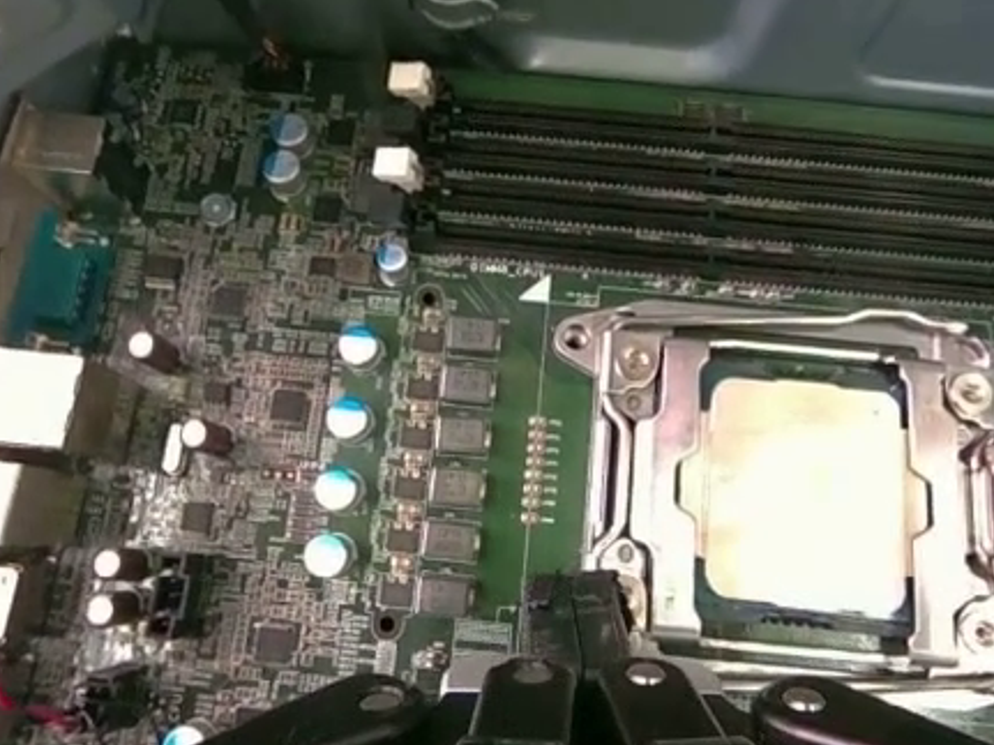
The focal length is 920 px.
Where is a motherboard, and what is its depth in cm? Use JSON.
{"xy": [245, 409], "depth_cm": 19.0}
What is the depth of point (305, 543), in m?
0.182
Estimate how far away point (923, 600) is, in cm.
17.3
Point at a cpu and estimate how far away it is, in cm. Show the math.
Position in the image: (801, 487)
Edge pixels: (793, 379), (793, 607)
Size in the image = 607 − 379 = 228 px
Physical size ≈ 4.4 cm
Distance = focal length × physical size ÷ size in the image = 920 × 4.4 ÷ 228 = 17.8 cm
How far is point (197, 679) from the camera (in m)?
0.174
